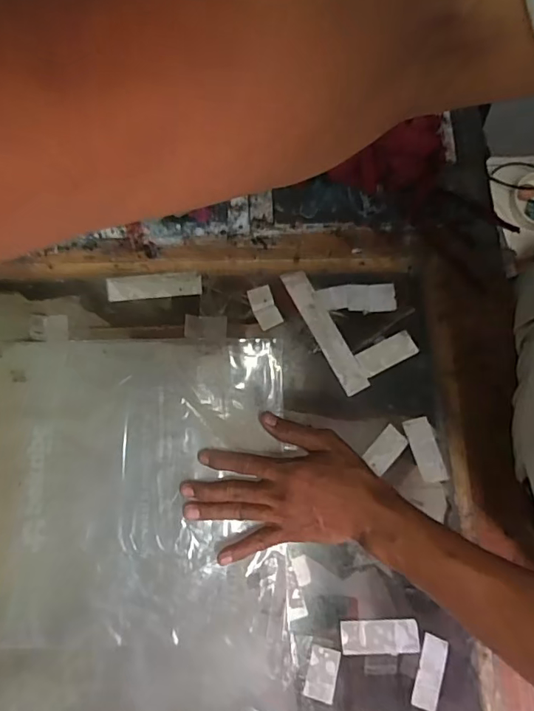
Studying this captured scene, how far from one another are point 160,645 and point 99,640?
5.5 cm

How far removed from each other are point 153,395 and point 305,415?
15.4 cm

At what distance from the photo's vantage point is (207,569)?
47.3 cm

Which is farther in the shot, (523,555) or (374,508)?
(523,555)

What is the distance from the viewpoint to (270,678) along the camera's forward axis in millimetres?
463

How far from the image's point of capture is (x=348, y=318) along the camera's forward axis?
1.739 feet

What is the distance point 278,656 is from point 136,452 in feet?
0.725

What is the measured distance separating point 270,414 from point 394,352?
0.485 feet

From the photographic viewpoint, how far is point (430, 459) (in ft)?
1.670

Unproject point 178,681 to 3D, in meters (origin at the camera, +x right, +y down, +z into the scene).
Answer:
(-0.081, 0.284, 0.455)

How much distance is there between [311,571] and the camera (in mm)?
488

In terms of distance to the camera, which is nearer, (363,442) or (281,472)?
(281,472)

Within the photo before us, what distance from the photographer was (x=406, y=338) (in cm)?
53.1

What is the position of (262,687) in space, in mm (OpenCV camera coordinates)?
(-7, 288, 461)

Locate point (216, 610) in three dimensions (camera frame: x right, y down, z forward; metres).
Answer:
(-0.049, 0.230, 0.468)

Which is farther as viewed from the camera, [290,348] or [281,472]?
[290,348]

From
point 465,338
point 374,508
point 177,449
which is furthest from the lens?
point 465,338

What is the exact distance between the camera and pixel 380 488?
0.455 meters

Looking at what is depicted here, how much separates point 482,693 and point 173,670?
0.276m

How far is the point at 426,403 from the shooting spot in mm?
523

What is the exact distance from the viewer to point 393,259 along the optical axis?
547 mm

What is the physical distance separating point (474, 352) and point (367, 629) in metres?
0.289

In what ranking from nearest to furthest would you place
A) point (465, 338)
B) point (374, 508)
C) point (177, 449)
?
point (374, 508) < point (177, 449) < point (465, 338)
